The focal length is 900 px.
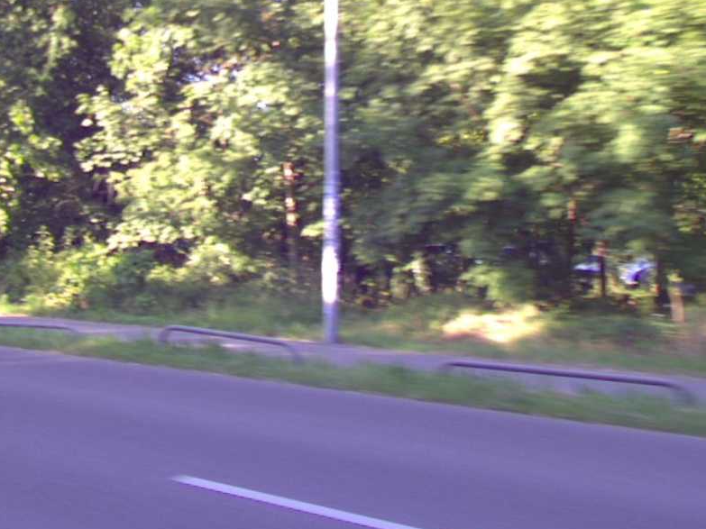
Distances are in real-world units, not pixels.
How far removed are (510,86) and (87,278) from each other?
8.66 m

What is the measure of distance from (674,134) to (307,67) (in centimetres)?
842

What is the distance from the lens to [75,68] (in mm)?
23671

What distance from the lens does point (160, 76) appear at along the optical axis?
17297mm

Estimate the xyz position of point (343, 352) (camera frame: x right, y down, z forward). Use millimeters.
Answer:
(-147, 1090, 11744)

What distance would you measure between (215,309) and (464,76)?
6312 mm

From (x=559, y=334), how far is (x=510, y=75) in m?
3.42

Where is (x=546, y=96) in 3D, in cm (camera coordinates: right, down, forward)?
(256, -223, 1283)

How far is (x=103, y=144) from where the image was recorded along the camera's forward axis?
21197 mm

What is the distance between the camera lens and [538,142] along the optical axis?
13.8m

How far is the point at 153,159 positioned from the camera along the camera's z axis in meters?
19.3

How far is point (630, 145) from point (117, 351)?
6.73m

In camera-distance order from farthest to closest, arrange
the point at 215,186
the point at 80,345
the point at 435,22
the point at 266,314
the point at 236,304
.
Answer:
the point at 215,186
the point at 236,304
the point at 266,314
the point at 435,22
the point at 80,345

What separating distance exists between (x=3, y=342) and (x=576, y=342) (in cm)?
744

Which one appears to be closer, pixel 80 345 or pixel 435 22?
pixel 80 345

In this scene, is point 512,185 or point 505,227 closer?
point 512,185

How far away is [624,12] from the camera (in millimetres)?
12941

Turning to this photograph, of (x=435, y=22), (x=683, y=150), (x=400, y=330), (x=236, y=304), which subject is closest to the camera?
(x=683, y=150)

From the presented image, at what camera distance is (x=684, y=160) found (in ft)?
40.6

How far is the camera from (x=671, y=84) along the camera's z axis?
11996 mm

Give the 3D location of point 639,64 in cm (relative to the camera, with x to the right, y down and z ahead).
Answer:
(347, -242, 1190)

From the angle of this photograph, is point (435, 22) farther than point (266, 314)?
No

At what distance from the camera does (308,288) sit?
16004mm
